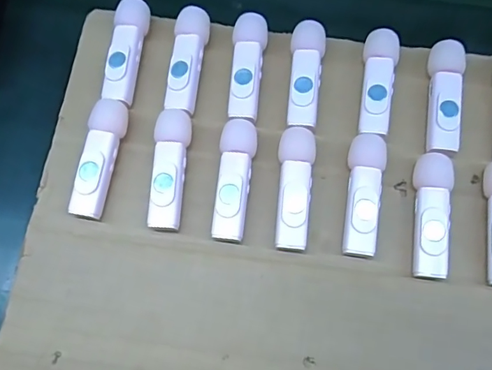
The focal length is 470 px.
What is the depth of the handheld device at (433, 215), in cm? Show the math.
Opposite edges: (432, 152), (432, 278)
Physical size ~ 6.5 cm
Size in the image = 278 - 152 = 126 px
Distance = focal length * physical size / size in the image = 470 * 6.5 / 126 = 24.2 cm
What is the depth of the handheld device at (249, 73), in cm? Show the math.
Opposite edges: (251, 12), (244, 118)
Physical size ~ 6.0 cm
Size in the image = sqrt((251 - 244)**2 + (118 - 12)**2) = 106 px
Distance = focal length * physical size / size in the image = 470 * 6.0 / 106 = 26.6 cm
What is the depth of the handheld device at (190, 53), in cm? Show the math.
Opposite edges: (198, 6), (177, 109)
Physical size ~ 5.9 cm
Size in the image = sqrt((198 - 177)**2 + (109 - 6)**2) = 105 px
Distance = focal length * physical size / size in the image = 470 * 5.9 / 105 = 26.4 cm
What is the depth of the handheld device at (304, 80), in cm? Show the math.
Opposite edges: (309, 19), (304, 126)
Physical size ~ 6.0 cm
Size in the image = sqrt((309 - 304)**2 + (126 - 19)**2) = 107 px
Distance = focal length * physical size / size in the image = 470 * 6.0 / 107 = 26.4 cm
